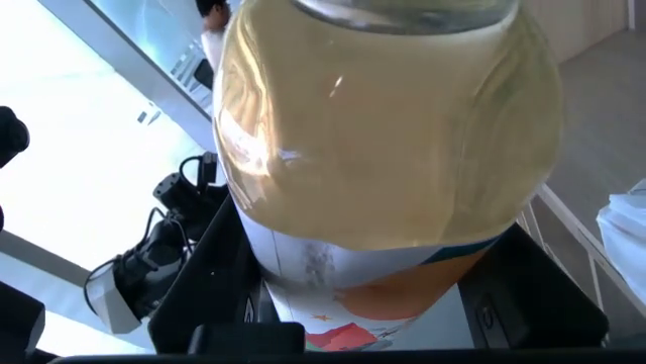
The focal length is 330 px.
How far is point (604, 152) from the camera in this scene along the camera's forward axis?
0.549m

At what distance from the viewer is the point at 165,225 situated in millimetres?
500

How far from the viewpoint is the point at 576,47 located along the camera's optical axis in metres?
0.687

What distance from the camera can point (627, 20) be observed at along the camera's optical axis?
64.6cm

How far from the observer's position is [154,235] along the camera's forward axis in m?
0.500

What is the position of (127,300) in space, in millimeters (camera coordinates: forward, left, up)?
(507, 300, -189)

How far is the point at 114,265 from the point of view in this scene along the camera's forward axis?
0.513m

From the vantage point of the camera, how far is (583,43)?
2.239ft

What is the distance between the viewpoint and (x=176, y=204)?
1.610 ft

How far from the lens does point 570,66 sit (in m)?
0.707

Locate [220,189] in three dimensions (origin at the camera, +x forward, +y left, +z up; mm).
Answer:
(514, 157, -16)
